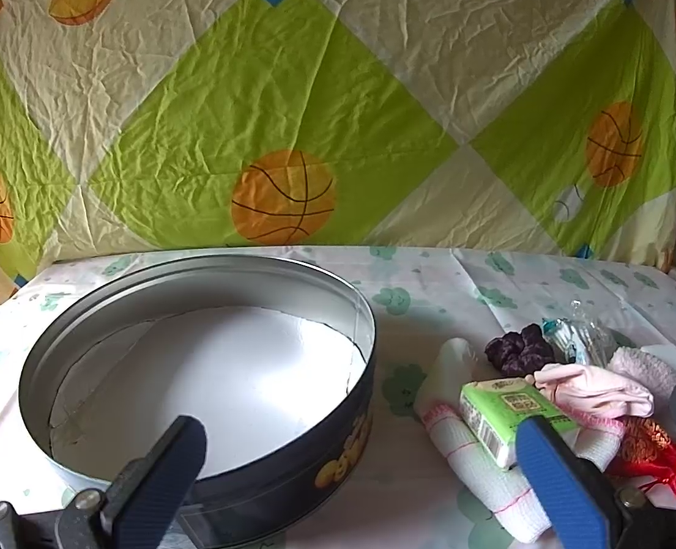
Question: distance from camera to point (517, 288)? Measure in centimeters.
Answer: 44.9 centimeters

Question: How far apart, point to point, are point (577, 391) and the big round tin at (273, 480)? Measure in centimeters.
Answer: 21.5 centimeters

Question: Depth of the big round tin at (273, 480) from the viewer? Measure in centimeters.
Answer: 15.3 centimeters

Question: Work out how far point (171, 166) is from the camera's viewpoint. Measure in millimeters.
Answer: 467 millimeters

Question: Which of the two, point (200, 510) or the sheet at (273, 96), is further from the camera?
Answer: the sheet at (273, 96)

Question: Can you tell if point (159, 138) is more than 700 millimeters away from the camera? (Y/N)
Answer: N

